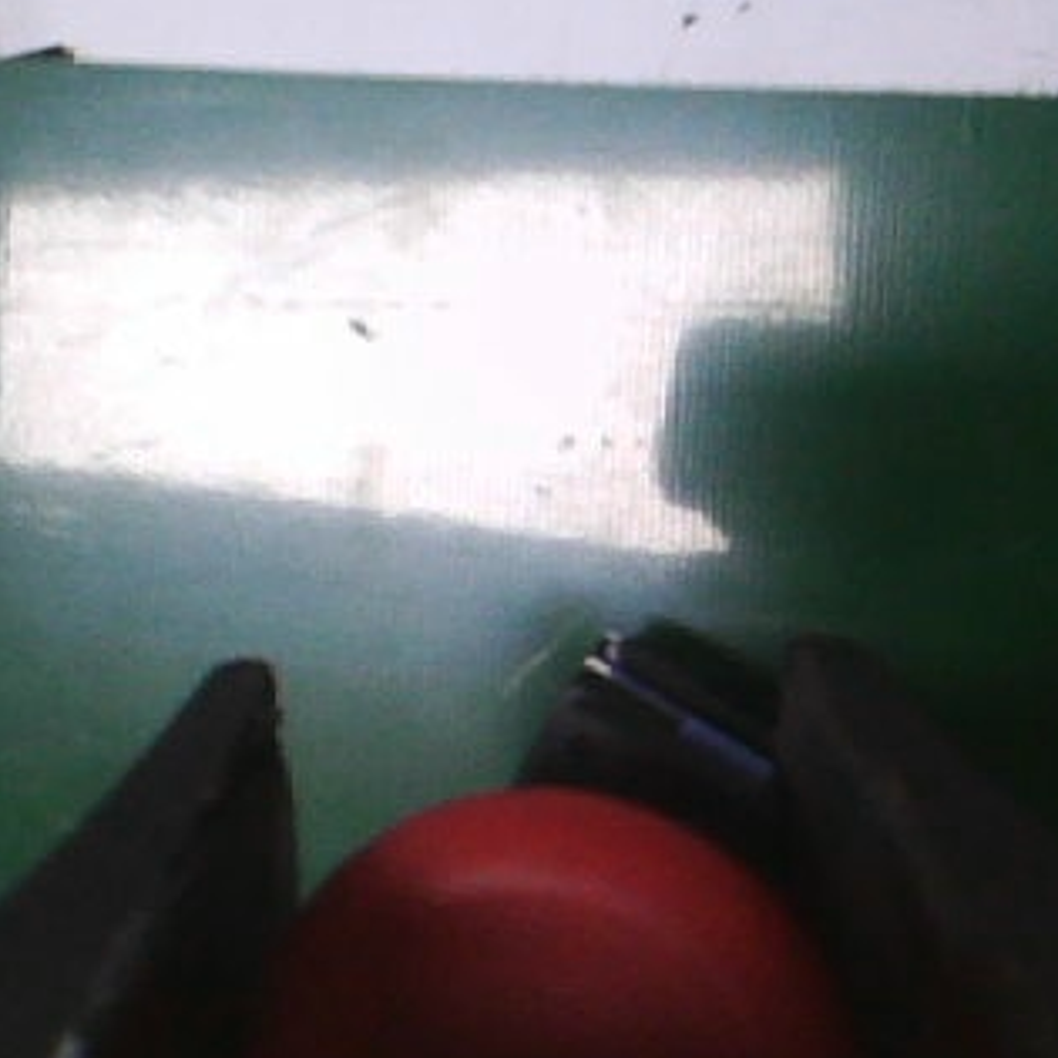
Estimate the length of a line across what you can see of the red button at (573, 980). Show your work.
True span: about 3.2 cm
Edge pixels: (273, 980), (831, 980)
Span in pixels = 831 - 273 = 558 px
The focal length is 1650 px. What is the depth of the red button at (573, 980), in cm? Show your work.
Depth = focal length * true span / span in pixels = 1650 * 3.2 / 558 = 9.5 cm
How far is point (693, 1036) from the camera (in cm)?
9.0
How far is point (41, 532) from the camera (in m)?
0.186
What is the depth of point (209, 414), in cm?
18.3
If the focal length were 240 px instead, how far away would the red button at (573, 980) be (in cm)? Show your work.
Depth = focal length * true span / span in pixels = 240 * 3.2 / 558 = 1.4 cm
